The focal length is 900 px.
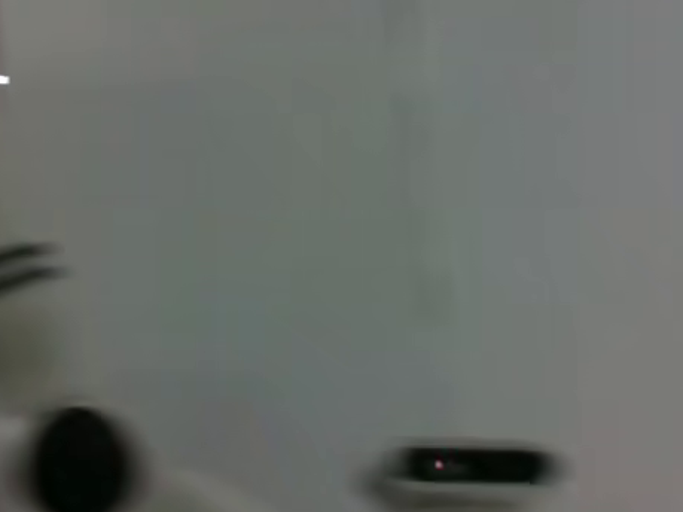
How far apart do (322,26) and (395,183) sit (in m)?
0.165

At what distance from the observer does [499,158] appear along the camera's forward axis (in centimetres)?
83.3

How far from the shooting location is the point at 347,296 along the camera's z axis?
0.812 m

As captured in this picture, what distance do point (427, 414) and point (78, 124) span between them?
41.0 centimetres

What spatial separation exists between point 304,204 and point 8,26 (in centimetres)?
31.9

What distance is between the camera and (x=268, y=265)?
2.672 ft

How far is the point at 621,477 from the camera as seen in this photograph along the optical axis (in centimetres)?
77.3

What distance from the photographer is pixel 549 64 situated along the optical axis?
33.31 inches

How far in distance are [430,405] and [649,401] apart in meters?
0.184

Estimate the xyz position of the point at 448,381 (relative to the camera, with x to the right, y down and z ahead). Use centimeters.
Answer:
(9.4, 11.1, 79.5)

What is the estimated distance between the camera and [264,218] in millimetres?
822

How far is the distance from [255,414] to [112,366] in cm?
13.3

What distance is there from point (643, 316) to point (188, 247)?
40.5 centimetres

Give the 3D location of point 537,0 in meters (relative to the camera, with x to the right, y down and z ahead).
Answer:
(0.181, -0.236, 0.856)

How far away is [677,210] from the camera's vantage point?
811mm

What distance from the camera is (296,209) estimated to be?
825mm

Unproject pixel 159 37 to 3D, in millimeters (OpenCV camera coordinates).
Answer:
(-169, -203, 840)

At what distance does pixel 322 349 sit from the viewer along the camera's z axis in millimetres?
802
